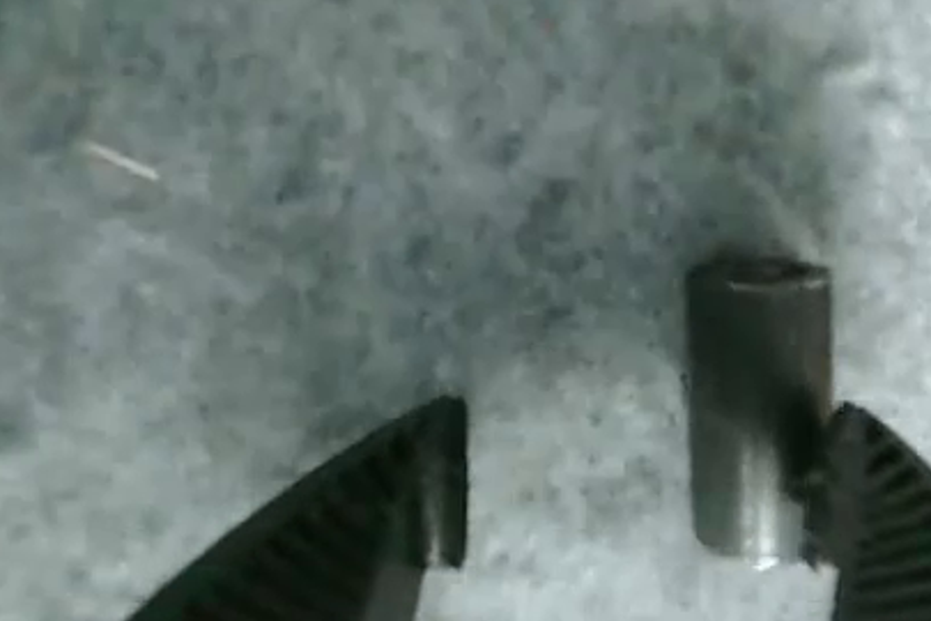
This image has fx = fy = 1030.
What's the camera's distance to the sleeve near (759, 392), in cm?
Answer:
around 12.4cm
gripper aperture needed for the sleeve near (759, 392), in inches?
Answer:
around 0.7in
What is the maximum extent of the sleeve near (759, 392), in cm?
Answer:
around 3.8cm
